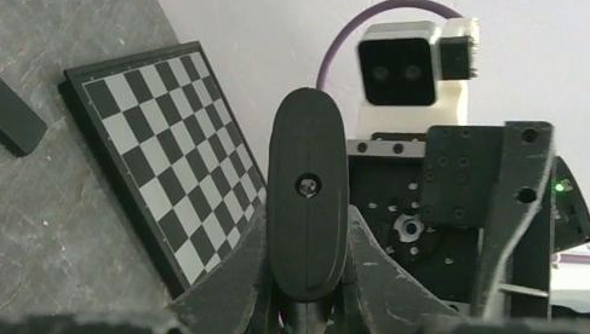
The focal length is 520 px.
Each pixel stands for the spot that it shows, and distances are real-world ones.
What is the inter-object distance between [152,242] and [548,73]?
574 mm

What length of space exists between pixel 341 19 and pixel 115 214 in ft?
1.38

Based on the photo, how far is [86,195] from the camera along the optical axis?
17.98 inches

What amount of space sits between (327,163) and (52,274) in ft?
1.18

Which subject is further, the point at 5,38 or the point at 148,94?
the point at 148,94

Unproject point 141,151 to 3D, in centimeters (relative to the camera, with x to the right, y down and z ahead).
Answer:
(-15.0, -1.5, 51.7)

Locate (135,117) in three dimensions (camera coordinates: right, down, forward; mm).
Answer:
(-160, -49, 529)

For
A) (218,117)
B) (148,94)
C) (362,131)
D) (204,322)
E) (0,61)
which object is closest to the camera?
(204,322)

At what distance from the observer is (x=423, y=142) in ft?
0.90

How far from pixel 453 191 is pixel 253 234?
15.7 centimetres

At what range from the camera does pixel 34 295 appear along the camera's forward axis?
37.2 cm

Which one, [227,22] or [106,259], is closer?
[106,259]

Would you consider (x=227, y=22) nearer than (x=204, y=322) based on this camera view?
No

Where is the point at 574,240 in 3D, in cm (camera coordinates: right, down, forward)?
(16.3, 4.3, 29.8)

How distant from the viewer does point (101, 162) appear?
48.4 centimetres

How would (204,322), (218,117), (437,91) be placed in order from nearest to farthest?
(204,322), (437,91), (218,117)

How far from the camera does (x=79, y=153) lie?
0.47 metres

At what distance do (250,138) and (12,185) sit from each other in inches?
17.42

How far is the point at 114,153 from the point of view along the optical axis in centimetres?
48.0

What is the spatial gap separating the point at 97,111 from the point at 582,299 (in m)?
0.46

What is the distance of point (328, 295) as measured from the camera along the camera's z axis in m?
0.09

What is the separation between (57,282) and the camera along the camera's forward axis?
15.58 inches

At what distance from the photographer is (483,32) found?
2.329 ft
